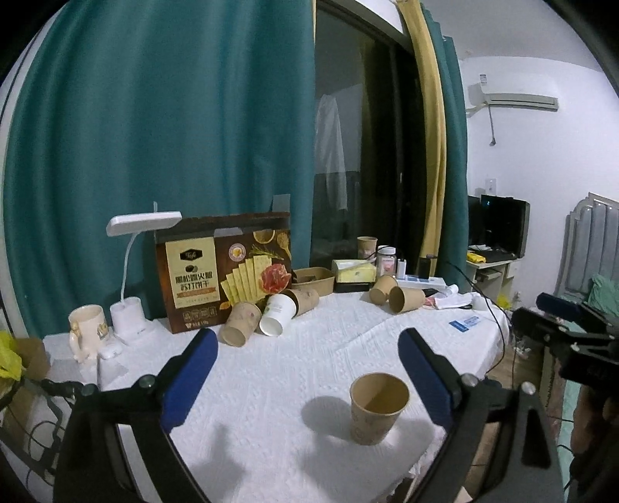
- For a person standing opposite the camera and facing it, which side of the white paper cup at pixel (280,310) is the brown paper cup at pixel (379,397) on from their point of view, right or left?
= left
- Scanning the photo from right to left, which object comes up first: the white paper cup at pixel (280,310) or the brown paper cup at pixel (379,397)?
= the brown paper cup
